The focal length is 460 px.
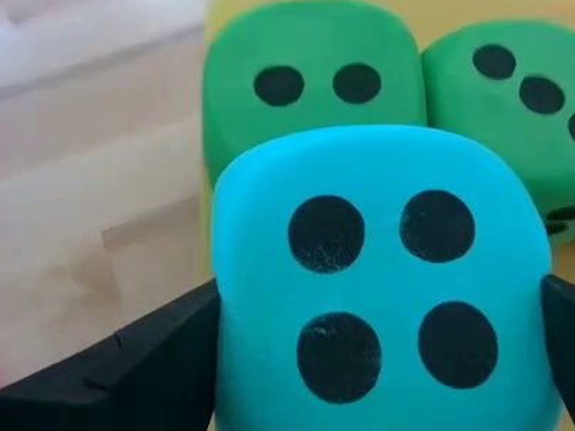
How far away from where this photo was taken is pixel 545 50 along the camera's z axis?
0.529ft

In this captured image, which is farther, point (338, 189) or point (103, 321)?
point (103, 321)

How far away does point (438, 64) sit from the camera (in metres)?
0.16

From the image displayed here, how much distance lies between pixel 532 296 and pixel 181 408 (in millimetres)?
71

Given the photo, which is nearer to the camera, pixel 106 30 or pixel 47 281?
pixel 47 281

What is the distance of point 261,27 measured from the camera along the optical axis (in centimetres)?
16.6

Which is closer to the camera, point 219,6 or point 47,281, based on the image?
point 47,281

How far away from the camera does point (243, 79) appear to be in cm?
16.1

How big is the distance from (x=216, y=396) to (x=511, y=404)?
0.193 ft

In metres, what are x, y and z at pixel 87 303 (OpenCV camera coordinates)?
(-0.091, 0.041, 0.227)

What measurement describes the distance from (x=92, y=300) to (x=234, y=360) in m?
0.16

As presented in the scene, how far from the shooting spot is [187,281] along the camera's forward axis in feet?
0.74

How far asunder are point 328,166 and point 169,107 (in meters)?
0.18

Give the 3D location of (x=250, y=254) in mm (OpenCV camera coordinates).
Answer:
(-7, 8, 95)

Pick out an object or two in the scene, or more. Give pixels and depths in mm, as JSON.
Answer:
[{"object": "teal die", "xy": [375, 287], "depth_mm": 92}]

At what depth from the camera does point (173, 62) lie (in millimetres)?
261

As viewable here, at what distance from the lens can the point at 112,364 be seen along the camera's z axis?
2.68 inches

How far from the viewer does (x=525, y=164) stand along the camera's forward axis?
0.485 feet
